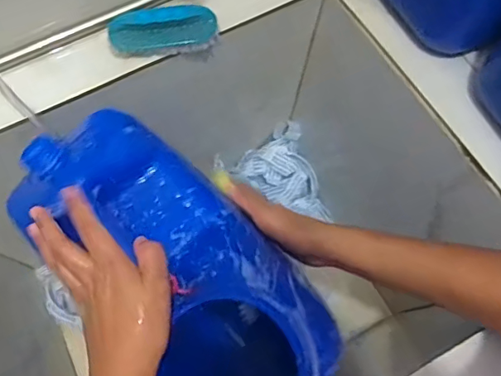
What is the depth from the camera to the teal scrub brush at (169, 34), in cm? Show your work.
Edges: (107, 36), (218, 26)
Physical size across the view ≈ 12.7 cm
Size in pixels = √((218 − 107)² + (36 − 26)²) = 111 px
Focal length ≈ 490 px
Distance = focal length × physical size ÷ size in pixels = 490 × 12.7 ÷ 111 = 56.1 cm
